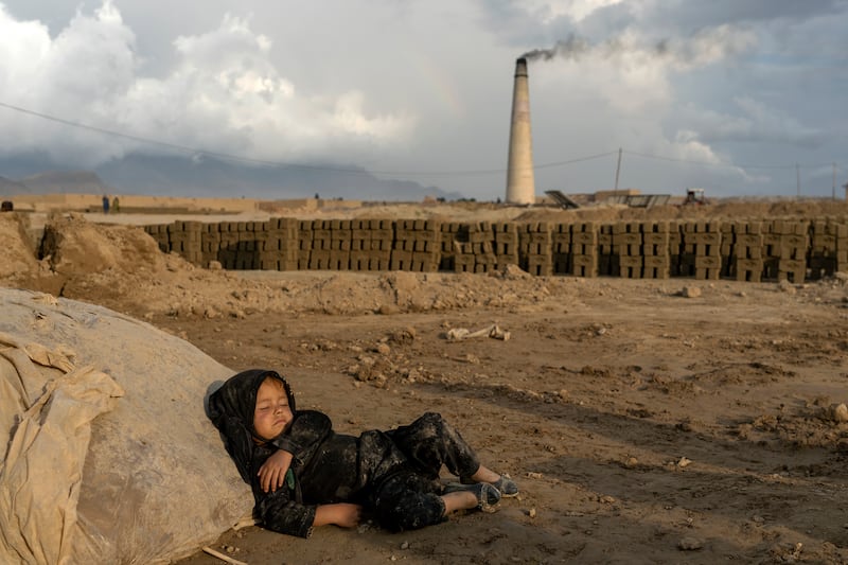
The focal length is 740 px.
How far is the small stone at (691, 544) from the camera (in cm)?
333.8
